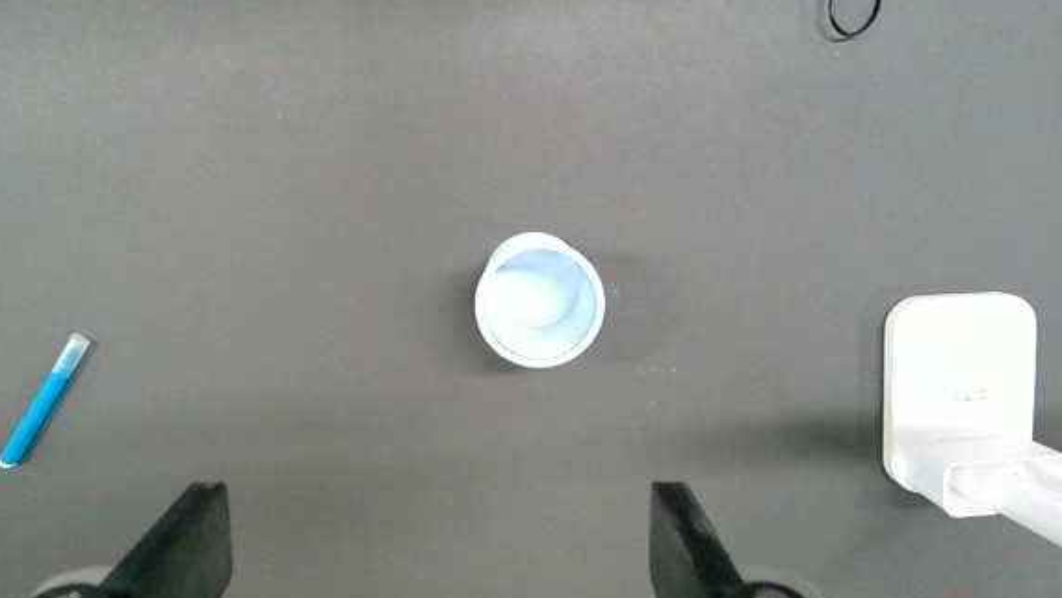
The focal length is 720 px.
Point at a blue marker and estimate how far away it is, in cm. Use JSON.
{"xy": [56, 381], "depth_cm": 60.3}
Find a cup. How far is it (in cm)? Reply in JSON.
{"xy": [539, 294], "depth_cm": 59.0}
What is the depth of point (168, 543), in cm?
12.4
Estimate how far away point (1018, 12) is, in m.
0.578
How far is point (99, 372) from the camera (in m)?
0.608
